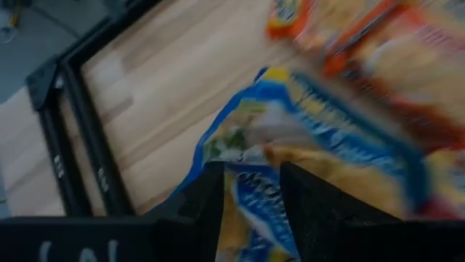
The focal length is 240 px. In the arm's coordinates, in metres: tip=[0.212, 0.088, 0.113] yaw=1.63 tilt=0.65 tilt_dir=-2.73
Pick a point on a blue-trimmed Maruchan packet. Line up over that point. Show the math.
Blue-trimmed Maruchan packet: pixel (367, 161)
Where the gripper would land: (278, 184)
Error right in the picture ≈ 0.053 m
Error up in the picture ≈ 0.006 m
Picture right, in the arm's axes = (cos(yaw), sin(yaw)) = (cos(1.63), sin(1.63)) = (-0.059, 0.998)
Picture up, in the arm's axes = (-sin(yaw), cos(yaw)) = (-0.998, -0.059)
Move = error right * picture right + error up * picture up = 0.053 * (-0.059, 0.998) + 0.006 * (-0.998, -0.059) = (-0.009, 0.053) m
New position = tip + move = (0.212, 0.088) + (-0.009, 0.053) = (0.203, 0.141) m
Length of the move = sqrt((-0.009)^2 + 0.053^2) = 0.054 m
Lined up already (within 0.02 m)? 0.054 >= 0.02, so no
